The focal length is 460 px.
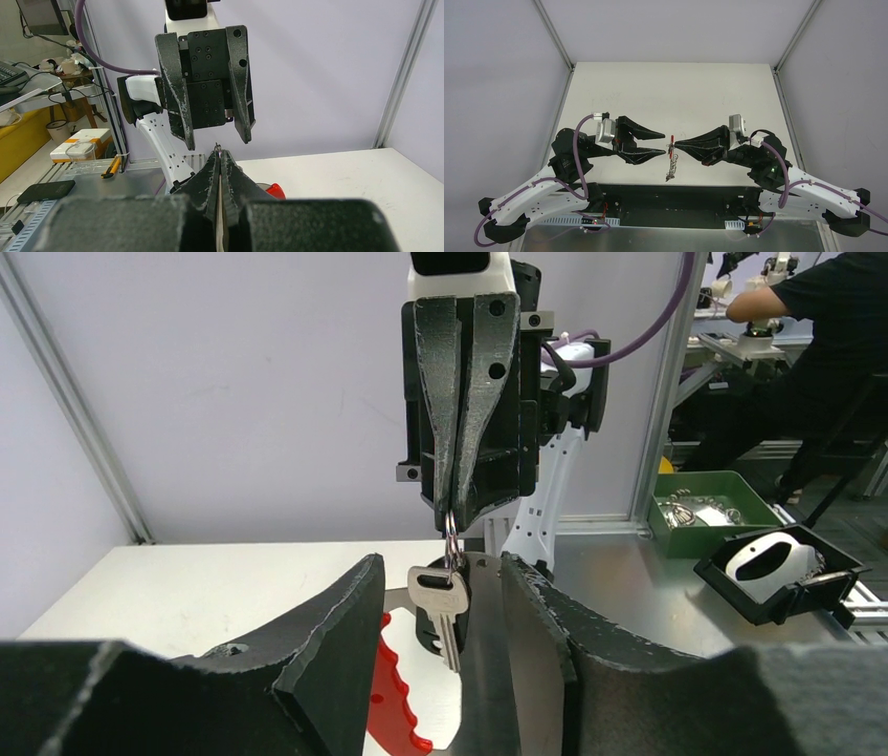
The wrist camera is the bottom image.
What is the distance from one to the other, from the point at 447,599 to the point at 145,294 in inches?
31.19

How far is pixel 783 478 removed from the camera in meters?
2.011

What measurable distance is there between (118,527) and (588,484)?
0.928 metres

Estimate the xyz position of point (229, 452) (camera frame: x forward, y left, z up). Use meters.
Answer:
(0.836, 0.407, 0.102)

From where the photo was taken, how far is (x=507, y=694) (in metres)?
0.581

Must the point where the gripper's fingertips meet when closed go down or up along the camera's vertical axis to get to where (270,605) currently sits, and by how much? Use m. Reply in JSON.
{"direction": "down", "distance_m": 0.137}

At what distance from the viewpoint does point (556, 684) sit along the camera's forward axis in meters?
0.076

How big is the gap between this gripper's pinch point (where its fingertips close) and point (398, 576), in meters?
0.639

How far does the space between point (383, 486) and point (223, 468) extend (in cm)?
30.5

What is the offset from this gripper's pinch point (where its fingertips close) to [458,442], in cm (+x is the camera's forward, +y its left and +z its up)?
(4.2, -0.5, 4.6)

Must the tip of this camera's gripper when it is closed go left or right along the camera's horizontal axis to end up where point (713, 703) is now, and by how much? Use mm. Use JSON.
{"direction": "right", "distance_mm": 24}

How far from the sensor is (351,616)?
0.099 metres

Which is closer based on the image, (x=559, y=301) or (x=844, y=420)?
(x=559, y=301)

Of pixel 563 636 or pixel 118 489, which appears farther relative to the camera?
pixel 118 489

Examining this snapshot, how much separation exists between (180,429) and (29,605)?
36.4 centimetres

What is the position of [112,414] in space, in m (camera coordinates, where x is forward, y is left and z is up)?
(0.806, 0.607, 0.169)

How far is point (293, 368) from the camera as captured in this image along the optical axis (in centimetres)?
74.7

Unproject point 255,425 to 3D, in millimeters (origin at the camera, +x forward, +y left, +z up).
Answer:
(805, 345, 147)

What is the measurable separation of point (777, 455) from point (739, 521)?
75.78 inches

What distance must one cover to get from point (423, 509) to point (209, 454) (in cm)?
41.1

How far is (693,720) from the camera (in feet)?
0.134

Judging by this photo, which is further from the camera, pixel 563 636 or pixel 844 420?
pixel 844 420

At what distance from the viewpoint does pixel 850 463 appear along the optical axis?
1.615m

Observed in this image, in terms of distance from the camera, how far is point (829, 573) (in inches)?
25.72

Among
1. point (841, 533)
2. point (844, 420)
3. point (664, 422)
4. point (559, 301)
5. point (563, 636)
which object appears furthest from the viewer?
point (841, 533)

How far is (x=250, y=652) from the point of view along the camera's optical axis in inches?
2.71

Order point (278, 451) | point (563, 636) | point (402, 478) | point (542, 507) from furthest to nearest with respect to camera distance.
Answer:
point (278, 451) → point (542, 507) → point (402, 478) → point (563, 636)
